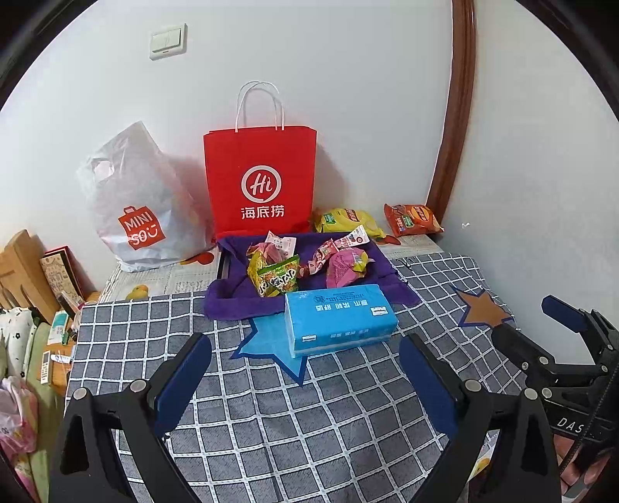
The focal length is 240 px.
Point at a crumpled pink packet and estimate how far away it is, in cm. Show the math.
Location: (344, 265)
Edges: (326, 277), (367, 256)
Size in pixels = √((367 − 326)² + (277 − 256)²) = 46 px
True size ≈ 8.8 cm
Distance from the camera = focal length × true size ÷ size in pixels = 240 × 8.8 ÷ 46 = 45.9 cm
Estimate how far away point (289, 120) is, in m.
0.493
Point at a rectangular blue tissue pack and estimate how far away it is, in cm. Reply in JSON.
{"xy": [339, 319], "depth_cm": 32.2}
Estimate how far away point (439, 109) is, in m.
0.525
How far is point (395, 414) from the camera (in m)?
0.254
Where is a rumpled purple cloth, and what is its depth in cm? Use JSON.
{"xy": [228, 302], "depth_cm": 36.2}
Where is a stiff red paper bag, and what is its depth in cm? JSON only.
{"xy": [261, 182], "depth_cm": 47.2}
